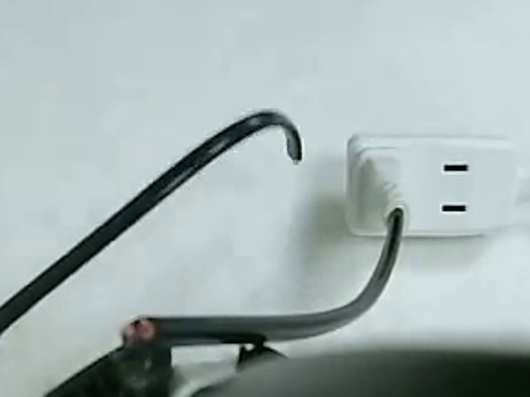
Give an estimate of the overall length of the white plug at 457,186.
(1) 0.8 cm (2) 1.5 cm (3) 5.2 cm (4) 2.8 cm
(3) 5.2 cm
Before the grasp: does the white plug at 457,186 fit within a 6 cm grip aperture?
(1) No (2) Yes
(2) Yes
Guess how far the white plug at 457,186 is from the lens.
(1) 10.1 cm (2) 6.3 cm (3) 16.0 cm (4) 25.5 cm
(4) 25.5 cm
